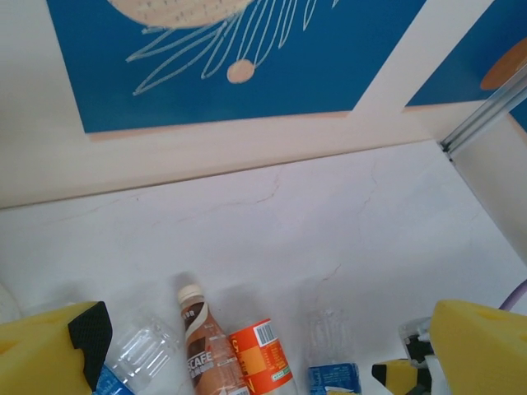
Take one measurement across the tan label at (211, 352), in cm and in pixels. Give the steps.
Physical size ≈ 5.4 cm
Edges: (187, 361), (230, 346)
Size in pixels = √((230 − 187)² + (361 − 346)²) = 46 px
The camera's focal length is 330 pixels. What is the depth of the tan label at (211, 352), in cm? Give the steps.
Distance from the camera = focal length × physical size / size in pixels = 330 × 5.4 / 46 = 38.7 cm
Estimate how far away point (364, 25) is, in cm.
40.5
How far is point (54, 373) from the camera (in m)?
0.072
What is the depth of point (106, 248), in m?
0.460
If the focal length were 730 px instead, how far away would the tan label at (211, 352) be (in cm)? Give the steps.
Distance from the camera = focal length × physical size / size in pixels = 730 × 5.4 / 46 = 85.7 cm
